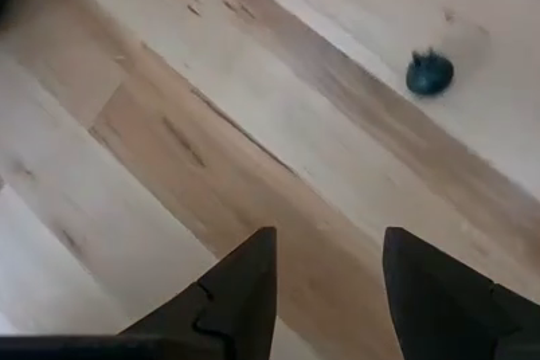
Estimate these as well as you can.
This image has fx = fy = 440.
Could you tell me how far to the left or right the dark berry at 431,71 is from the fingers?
Approximately 32mm to the right.
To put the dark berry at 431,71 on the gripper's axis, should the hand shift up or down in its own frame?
Move up.
